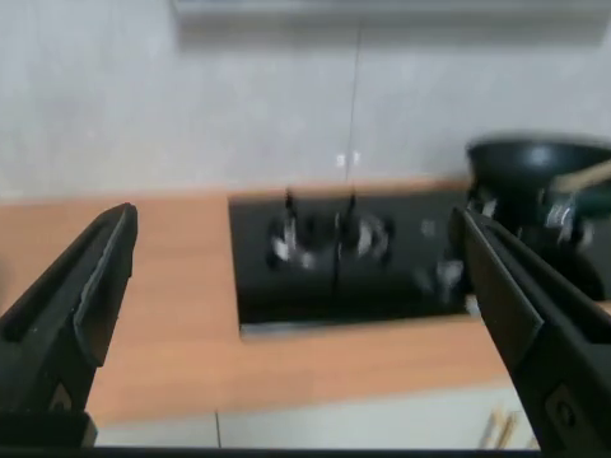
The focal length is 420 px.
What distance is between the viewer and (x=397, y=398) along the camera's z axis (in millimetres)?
445

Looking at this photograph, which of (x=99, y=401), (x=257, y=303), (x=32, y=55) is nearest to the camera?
(x=99, y=401)

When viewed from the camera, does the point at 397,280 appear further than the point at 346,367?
Yes

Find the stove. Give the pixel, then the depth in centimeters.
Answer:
(371, 255), 66.1 centimeters

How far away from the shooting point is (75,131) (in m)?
0.788

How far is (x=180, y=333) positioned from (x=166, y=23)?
1.847 feet

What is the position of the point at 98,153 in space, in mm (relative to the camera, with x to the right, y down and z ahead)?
(-427, -156, 818)

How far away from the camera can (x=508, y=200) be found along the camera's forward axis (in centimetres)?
72.5

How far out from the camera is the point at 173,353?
0.466 meters

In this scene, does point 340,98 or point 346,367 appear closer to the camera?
point 346,367

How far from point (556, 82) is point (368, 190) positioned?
1.546ft

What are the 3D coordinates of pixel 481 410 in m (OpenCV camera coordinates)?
(0.201, 0.209, 0.495)

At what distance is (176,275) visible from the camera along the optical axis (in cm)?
59.6

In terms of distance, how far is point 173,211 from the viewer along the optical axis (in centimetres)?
77.9

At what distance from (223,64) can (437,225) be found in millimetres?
499

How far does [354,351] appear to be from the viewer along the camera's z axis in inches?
19.21

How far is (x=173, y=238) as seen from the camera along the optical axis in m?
0.692

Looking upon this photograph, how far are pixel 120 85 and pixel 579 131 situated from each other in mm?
1014
